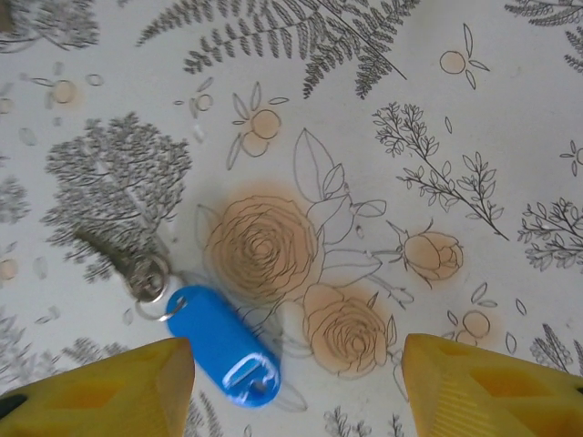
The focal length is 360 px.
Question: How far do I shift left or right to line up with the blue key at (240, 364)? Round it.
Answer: 2 centimeters left.

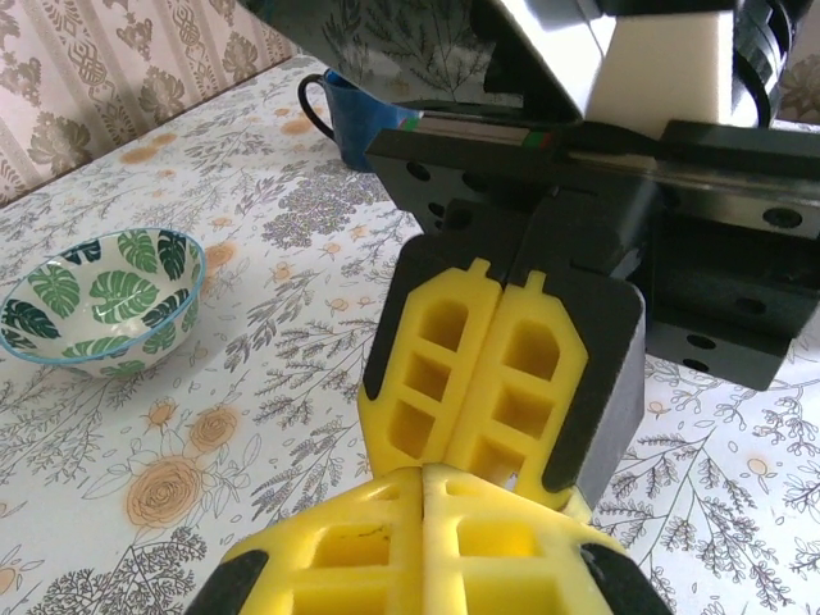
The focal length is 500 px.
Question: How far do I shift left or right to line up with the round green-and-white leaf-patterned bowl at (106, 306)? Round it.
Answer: 22 centimeters left.

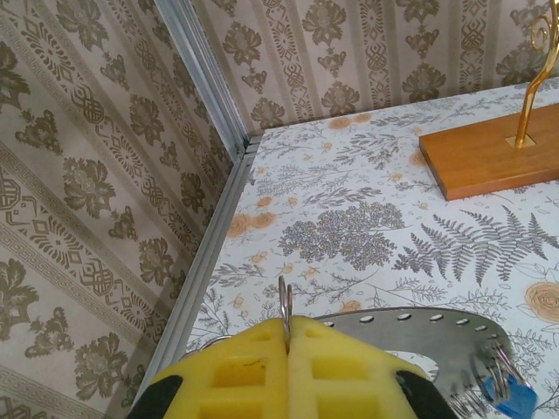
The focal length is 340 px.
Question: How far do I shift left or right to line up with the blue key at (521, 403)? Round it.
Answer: 10 centimeters right.

